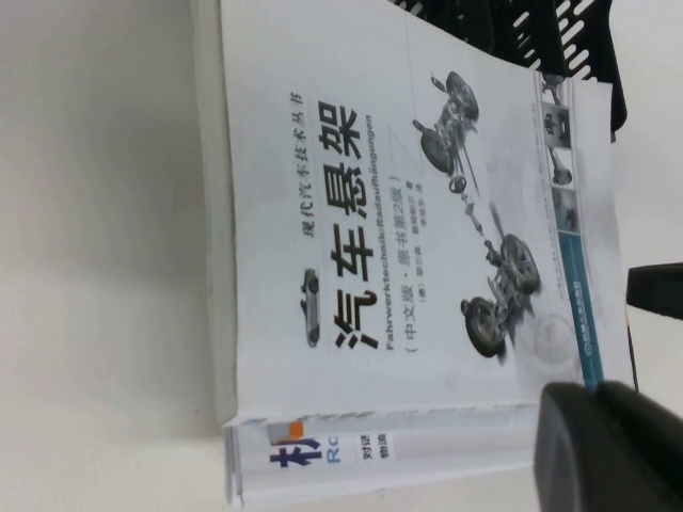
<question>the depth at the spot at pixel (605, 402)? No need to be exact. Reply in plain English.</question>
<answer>From the viewpoint of this photo, the spot at pixel (605, 402) is 103 mm away.</answer>
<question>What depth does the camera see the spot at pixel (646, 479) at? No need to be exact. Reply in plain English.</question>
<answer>The depth of the spot at pixel (646, 479) is 78 mm.</answer>
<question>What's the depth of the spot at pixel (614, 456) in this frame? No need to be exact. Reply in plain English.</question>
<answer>The spot at pixel (614, 456) appears at a camera distance of 84 mm.</answer>
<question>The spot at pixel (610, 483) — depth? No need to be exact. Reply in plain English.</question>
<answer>The camera is separated from the spot at pixel (610, 483) by 77 mm.</answer>
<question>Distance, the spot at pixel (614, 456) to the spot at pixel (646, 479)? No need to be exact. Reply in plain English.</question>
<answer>The distance from the spot at pixel (614, 456) to the spot at pixel (646, 479) is 6 mm.</answer>
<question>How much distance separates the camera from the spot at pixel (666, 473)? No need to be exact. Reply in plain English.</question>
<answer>The estimated depth of the spot at pixel (666, 473) from the camera is 83 mm.</answer>
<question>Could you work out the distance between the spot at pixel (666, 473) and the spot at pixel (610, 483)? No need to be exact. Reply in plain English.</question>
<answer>The real-world distance between the spot at pixel (666, 473) and the spot at pixel (610, 483) is approximately 11 mm.</answer>
